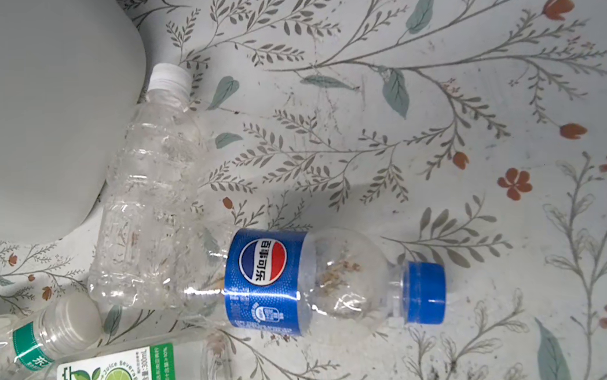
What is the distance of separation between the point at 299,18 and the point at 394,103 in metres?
0.102

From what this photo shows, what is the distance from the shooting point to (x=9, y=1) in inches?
7.96

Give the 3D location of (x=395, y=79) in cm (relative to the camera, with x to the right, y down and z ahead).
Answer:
(5.8, -6.8, 28.2)

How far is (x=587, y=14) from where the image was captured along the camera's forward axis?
0.870 ft

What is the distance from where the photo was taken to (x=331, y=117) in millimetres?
286

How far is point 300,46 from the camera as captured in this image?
12.16 inches

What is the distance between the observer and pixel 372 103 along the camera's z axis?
0.924 ft

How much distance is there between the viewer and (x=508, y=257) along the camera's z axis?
235 mm

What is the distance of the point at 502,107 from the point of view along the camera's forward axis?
26.0cm

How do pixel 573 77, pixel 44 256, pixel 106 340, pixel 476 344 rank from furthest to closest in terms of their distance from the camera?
pixel 44 256 > pixel 106 340 > pixel 573 77 > pixel 476 344

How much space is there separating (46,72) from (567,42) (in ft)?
1.032

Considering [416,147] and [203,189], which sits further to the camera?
[203,189]

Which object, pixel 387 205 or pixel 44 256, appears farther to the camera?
pixel 44 256

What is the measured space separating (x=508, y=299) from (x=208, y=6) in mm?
304

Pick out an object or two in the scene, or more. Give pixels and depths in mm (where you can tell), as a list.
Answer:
- plain clear bottle [150,181]
- blue-labelled bottle [304,283]: 199 mm

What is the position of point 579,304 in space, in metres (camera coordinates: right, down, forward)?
(0.140, 0.057, 0.221)

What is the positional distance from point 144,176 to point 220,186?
0.210 feet

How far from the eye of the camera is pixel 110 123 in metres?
0.291
